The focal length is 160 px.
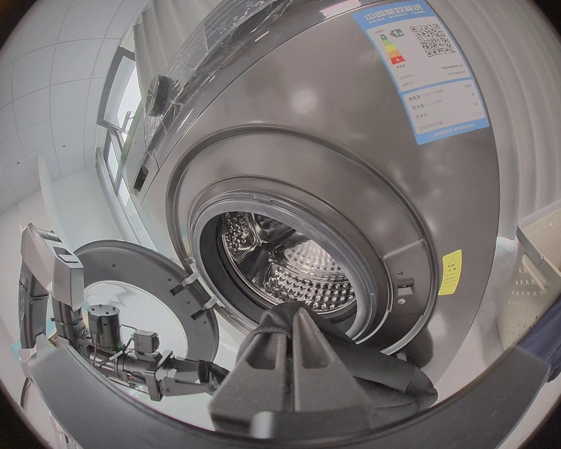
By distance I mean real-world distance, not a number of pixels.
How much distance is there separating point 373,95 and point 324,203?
0.096 meters

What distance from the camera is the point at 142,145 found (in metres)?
0.214

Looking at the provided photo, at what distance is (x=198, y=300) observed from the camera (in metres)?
0.327

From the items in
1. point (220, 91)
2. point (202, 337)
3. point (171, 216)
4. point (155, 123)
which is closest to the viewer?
point (220, 91)

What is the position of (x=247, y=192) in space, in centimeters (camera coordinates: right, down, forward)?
(-3.6, -3.4, 17.2)

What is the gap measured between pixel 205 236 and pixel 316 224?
0.696ft

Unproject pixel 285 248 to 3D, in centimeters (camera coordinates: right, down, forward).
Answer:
(1.8, 8.7, 57.9)

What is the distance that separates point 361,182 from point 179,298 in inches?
15.57

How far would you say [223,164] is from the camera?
6.82 inches

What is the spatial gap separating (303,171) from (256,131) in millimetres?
56

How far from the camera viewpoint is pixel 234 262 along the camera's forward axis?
39.3cm

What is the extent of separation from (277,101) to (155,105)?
0.549 ft

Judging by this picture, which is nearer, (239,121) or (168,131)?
(239,121)

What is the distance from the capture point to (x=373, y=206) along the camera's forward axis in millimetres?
121

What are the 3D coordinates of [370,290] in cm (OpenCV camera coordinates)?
(9.7, 7.2, 15.5)

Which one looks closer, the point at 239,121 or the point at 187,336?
the point at 239,121

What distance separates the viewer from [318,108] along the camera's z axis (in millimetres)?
101

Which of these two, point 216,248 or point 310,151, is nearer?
point 310,151

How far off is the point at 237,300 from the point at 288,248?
27.0 cm

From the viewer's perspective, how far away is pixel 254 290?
39.7 centimetres

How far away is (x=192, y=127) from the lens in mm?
155

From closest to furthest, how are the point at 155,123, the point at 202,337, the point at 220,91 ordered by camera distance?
the point at 220,91 → the point at 155,123 → the point at 202,337

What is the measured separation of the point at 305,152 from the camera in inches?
4.96
